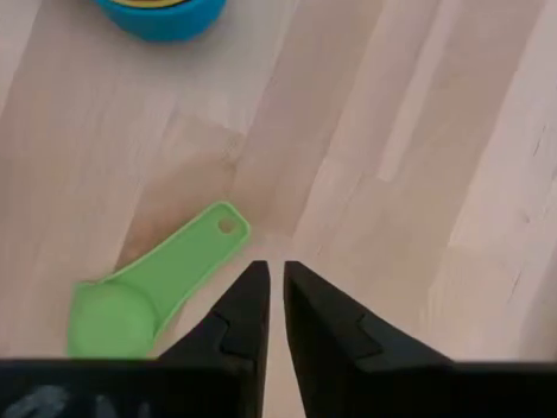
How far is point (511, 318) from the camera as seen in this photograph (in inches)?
10.29

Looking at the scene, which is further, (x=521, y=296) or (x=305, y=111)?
(x=521, y=296)

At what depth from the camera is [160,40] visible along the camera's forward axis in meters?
0.208

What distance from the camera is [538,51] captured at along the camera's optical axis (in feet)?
0.818

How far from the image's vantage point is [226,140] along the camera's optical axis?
223mm

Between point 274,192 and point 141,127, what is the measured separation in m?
0.087

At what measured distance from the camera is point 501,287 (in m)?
0.258

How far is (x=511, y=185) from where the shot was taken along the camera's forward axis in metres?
0.254

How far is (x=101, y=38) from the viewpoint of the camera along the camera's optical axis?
207 millimetres

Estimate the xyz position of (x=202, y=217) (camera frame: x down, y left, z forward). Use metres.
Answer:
(0.005, 0.046, 0.223)

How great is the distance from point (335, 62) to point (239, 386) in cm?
22.5

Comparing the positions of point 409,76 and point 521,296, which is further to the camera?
point 521,296

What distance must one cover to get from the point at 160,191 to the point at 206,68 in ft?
0.252

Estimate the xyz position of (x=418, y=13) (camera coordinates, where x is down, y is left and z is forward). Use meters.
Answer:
(-0.117, -0.083, 0.235)

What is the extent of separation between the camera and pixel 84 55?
0.676 ft

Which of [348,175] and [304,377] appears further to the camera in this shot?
[348,175]

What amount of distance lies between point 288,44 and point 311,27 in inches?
0.68

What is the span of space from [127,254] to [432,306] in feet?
0.635

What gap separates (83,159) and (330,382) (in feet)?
0.657

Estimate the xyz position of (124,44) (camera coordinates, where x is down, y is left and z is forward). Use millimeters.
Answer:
(-95, 89, 209)

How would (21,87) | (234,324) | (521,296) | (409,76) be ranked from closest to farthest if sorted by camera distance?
(234,324) → (21,87) → (409,76) → (521,296)

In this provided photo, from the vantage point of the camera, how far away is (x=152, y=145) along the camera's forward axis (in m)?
0.216

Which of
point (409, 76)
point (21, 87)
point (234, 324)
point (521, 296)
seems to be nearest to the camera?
point (234, 324)
